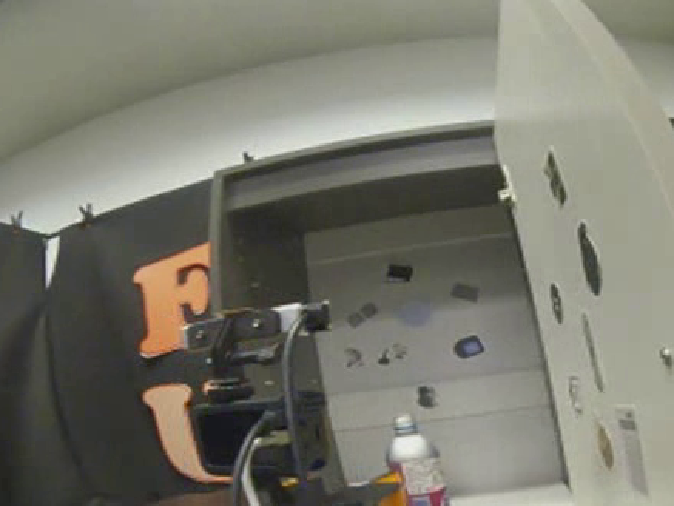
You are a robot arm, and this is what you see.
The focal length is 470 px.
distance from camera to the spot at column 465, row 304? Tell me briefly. Roughly 32.6 in from the viewpoint.
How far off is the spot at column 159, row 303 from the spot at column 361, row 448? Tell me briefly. Roughly 26.2 in in a straight line.
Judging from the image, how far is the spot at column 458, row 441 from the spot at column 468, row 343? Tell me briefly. About 8.2 in apart.
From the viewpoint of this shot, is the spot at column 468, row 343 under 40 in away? Yes
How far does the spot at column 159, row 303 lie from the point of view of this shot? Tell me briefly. Depth: 44.2 in.
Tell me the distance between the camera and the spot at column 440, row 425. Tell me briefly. Depth: 30.6 in.
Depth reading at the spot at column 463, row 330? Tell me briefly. 32.1 in from the camera.
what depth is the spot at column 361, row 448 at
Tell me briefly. Somewhere near 31.4 in.
